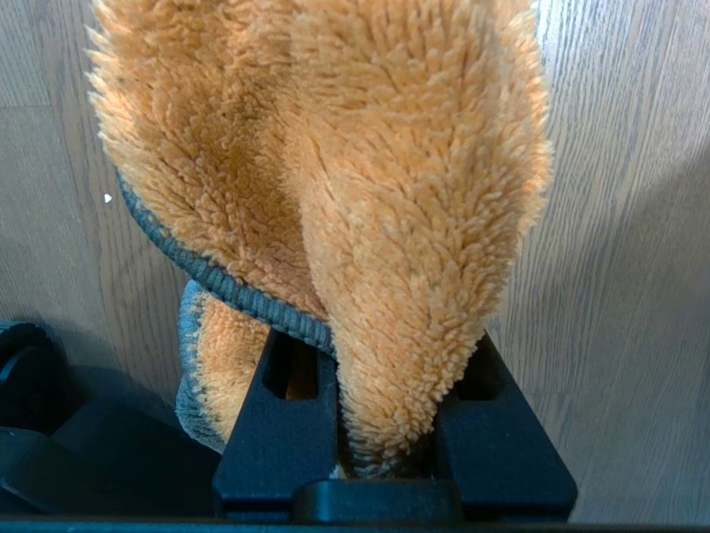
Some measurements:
range to the spot at 651,236 ... 45cm
the floor @ 630,222 camera distance ... 44cm
closer to viewer the spot at 534,257 vs the spot at 634,44 ... The spot at 634,44
front-most of the spot at 106,187, the spot at 109,392 ... The spot at 106,187
